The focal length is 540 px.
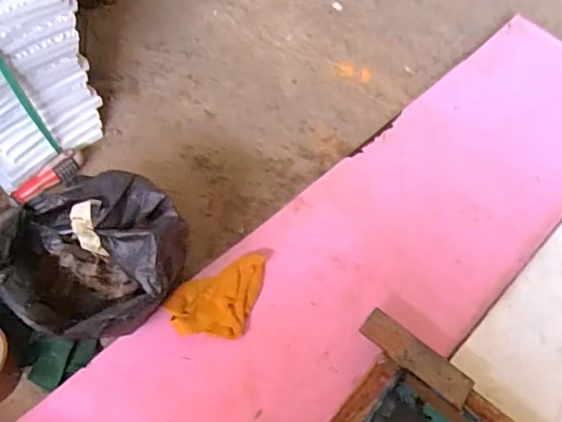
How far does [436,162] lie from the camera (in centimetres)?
75.2

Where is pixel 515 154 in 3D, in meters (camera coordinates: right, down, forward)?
(0.333, -0.079, 0.770)

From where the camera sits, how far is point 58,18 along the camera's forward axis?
2.032ft

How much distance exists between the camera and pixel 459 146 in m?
0.77

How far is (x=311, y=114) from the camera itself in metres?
0.80

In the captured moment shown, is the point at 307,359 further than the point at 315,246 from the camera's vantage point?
No

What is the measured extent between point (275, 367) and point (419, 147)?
1.218 ft

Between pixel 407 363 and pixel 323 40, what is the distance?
1.778 feet

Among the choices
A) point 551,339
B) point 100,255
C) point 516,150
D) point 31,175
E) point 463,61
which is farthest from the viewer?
point 463,61

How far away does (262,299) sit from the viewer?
2.050ft

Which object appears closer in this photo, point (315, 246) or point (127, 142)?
point (315, 246)

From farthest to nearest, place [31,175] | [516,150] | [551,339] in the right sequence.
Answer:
[516,150] → [31,175] → [551,339]

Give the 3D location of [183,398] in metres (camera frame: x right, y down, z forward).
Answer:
(-0.101, 0.195, 0.558)

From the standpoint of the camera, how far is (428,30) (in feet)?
2.97

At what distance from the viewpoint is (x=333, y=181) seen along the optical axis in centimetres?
72.0

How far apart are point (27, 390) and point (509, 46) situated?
82.9 centimetres

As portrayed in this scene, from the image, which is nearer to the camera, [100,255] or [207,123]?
[100,255]

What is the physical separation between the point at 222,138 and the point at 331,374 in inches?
14.18

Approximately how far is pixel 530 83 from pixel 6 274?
2.499 ft

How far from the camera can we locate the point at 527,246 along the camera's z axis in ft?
2.27

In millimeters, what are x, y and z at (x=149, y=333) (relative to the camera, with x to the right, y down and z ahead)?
(-143, 133, 580)

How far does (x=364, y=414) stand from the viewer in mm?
539

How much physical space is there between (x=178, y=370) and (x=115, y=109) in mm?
396
